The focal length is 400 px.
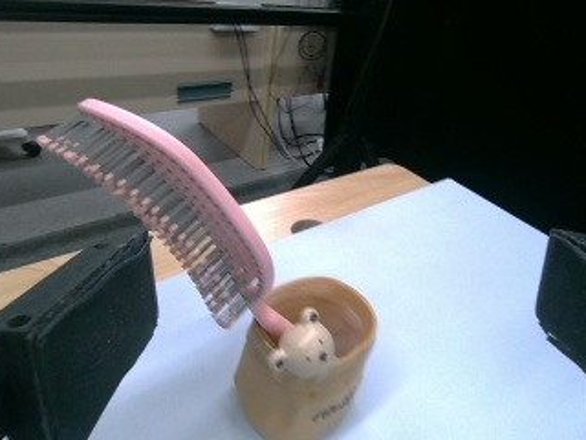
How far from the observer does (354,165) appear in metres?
1.51

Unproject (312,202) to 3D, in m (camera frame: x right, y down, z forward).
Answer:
(0.026, -0.023, 0.517)

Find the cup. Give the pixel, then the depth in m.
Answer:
[310, 376], 0.200 m

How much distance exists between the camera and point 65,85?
3.829 ft

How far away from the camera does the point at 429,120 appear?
1.47 meters

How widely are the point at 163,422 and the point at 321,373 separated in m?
0.12

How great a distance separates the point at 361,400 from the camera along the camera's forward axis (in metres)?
0.28

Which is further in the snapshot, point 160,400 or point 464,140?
point 464,140

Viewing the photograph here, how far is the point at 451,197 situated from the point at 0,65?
3.842 feet

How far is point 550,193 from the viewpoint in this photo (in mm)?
1169

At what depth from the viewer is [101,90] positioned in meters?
1.23

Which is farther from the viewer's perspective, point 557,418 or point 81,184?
point 81,184

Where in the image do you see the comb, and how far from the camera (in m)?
[167,208], 0.161 m

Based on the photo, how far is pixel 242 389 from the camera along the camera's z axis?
0.25 meters

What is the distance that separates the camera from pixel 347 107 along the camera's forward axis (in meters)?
1.43

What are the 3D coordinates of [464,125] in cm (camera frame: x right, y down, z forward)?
(59.7, -32.9, 136.2)

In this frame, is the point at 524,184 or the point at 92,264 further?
the point at 524,184

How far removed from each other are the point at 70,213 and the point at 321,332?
1422 millimetres

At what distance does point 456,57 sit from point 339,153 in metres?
0.51
